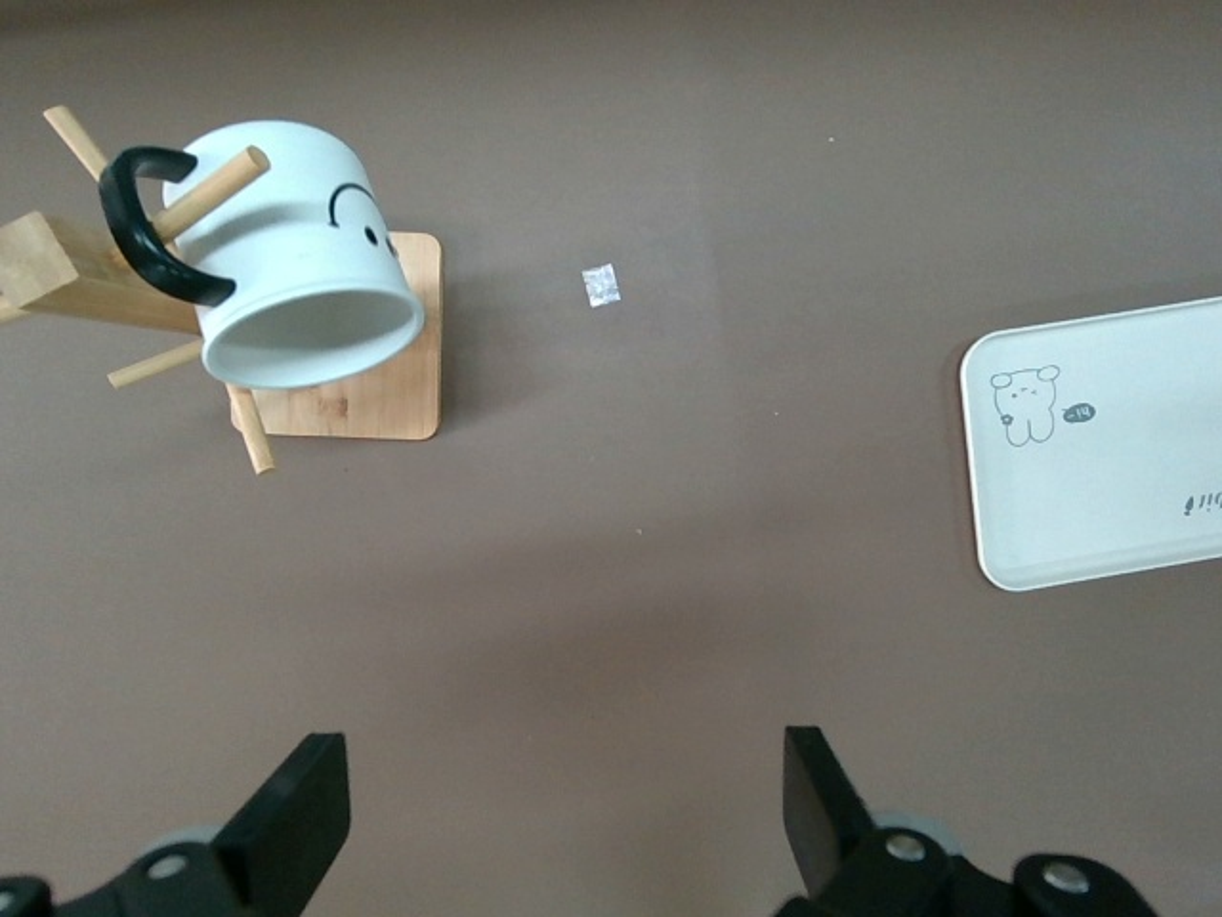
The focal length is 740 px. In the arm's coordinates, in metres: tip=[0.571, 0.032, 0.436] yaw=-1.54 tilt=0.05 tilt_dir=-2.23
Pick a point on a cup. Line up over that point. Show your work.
Cup: pixel (291, 268)
Going straight down, the gripper lands at: (585, 479)
Offset right in the image ≈ -0.107 m
Offset up in the image ≈ 0.125 m
Image right, in the arm's axes = (cos(yaw), sin(yaw)) = (cos(-1.54), sin(-1.54)) = (0.031, -1.000)
Image up, in the arm's axes = (-sin(yaw), cos(yaw)) = (1.000, 0.031)
Move = offset right * image right + offset up * image up = -0.107 * (0.031, -1.000) + 0.125 * (1.000, 0.031) = (0.122, 0.111) m
Target = tip + move = (0.571, 0.032) + (0.122, 0.111) = (0.693, 0.143) m
Length of the move = sqrt(0.122^2 + 0.111^2) = 0.165 m
Already lined up (within 0.02 m)? 0.165 >= 0.02, so no
